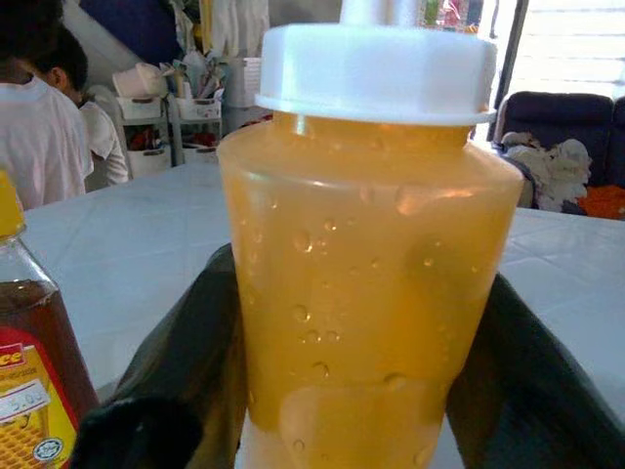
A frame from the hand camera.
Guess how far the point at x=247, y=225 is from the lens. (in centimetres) About 5.9 centimetres.
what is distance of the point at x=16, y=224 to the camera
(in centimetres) Close to 14.0 centimetres.
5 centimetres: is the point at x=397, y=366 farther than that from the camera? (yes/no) Yes
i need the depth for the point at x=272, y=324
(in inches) It's 2.4 inches away.
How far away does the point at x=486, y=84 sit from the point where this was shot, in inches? 2.4 inches or so.
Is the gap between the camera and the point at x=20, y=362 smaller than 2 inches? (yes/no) No
